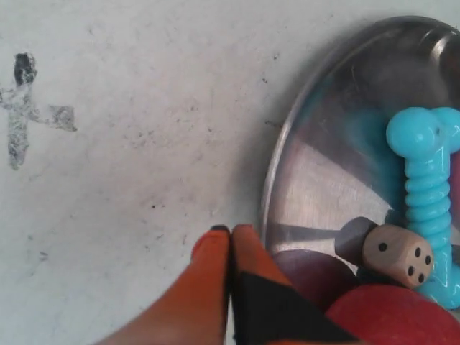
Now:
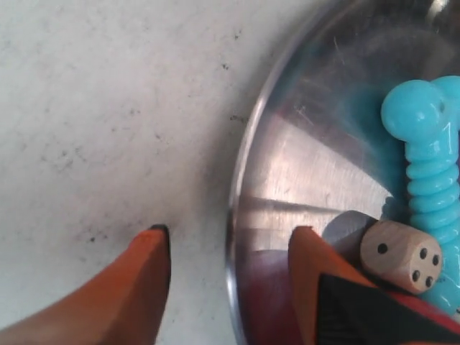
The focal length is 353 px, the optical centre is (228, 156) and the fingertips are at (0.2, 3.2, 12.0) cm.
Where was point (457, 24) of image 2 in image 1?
[453, 66]
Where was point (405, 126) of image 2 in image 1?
[406, 145]
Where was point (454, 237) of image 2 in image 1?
[443, 244]
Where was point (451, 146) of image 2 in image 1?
[444, 165]
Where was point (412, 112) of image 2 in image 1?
[413, 133]
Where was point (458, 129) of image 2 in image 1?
[450, 151]
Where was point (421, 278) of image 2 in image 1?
[415, 274]
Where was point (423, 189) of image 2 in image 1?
[419, 201]
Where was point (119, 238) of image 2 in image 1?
[173, 209]
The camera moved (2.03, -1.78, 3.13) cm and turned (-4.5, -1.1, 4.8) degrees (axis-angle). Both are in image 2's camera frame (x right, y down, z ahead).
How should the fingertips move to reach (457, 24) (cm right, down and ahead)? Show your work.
In image 1: (453, 66)
Lens distortion: small
Corrected for the turn = (453, 66) rotated by (4.5, 1.1, -4.8) degrees = (459, 15)
Shift in y = 15 - 24 = -9 px, too small to triangulate
Depth ≈ 21.0 cm
Right of the camera = (x - centre x) × depth / focal length = (457 - 228) × 21.0 / 353 = 13.6 cm
Down from the camera = (y - centre y) × depth / focal length = (24 - 156) × 21.0 / 353 = -7.9 cm
Offset = (right, down, depth) - fingertips = (13.6, -7.9, 21.0) - (0.2, 3.2, 12.0) = (13.4, -11.1, 9.0) cm
Between the fingers? no
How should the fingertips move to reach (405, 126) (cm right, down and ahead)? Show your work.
In image 1: (406, 145)
Lens distortion: small
Corrected for the turn = (406, 145) rotated by (4.5, 1.1, -4.8) degrees = (413, 101)
Shift in y = 101 - 126 = -25 px
Pixels from centre = 101 - 156 = -55 px
Depth = (focal length × move down - pixels from centre × move ahead) / shift = (353 × (-1.78) - (-55) × 3.13) / (-25) = (-628.34 - (-172.15)) / (-25) = -456.19 / (-25) = 18.2 cm
Right of the camera = (x - centre x) × depth / focal length = (405 - 228) × 18.2 / 353 = 9.1 cm
Down from the camera = (y - centre y) × depth / focal length = (126 - 156) × 18.2 / 353 = -1.5 cm
Offset = (right, down, depth) - fingertips = (9.1, -1.5, 18.2) - (0.2, 3.2, 12.0) = (8.9, -4.7, 6.2) cm
Between the fingers? no
